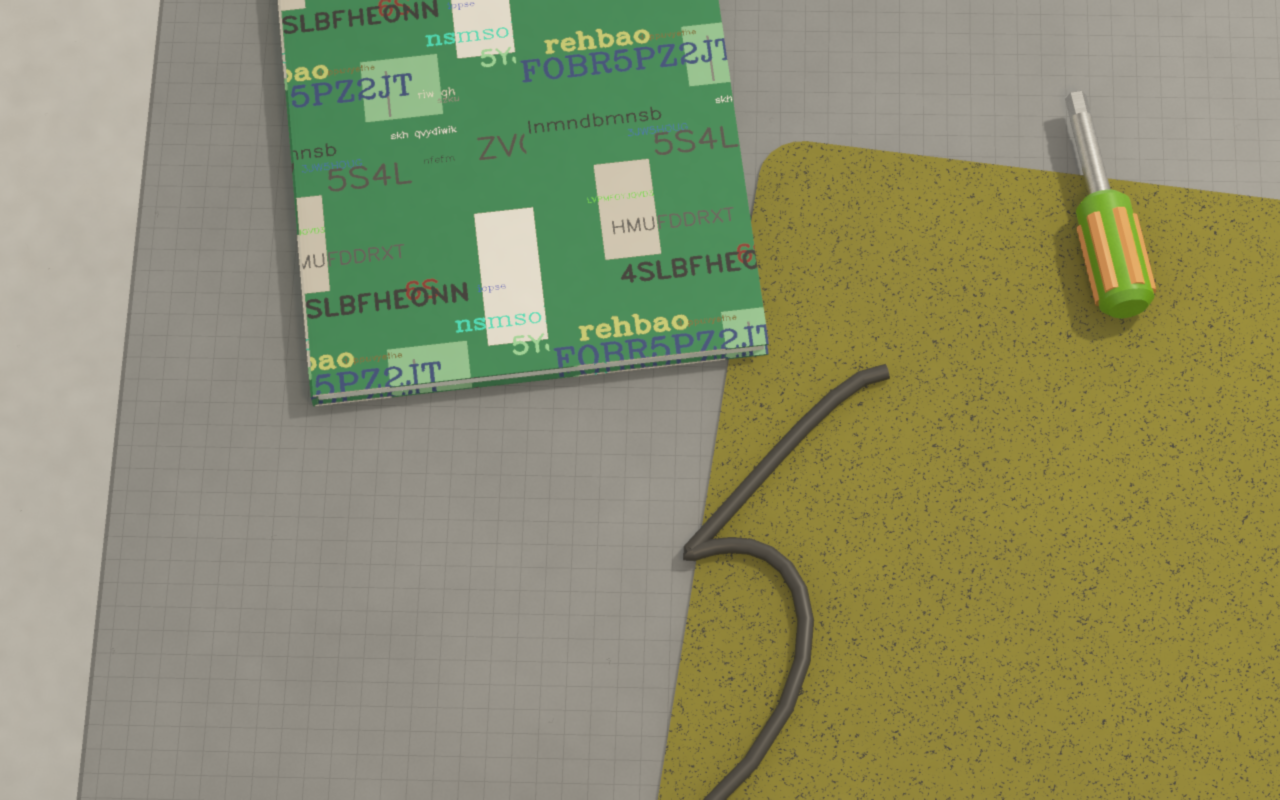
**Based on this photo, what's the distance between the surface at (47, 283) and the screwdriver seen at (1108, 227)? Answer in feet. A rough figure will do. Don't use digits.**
Four feet

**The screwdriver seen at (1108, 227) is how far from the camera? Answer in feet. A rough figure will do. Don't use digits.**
Four feet

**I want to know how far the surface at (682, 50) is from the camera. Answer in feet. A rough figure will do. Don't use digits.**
Five feet

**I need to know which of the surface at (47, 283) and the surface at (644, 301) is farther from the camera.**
The surface at (47, 283)

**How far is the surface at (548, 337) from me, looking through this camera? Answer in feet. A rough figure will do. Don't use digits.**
Four feet

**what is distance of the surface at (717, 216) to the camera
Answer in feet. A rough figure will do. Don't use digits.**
Four feet

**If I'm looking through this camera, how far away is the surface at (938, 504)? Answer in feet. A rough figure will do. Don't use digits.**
Four feet

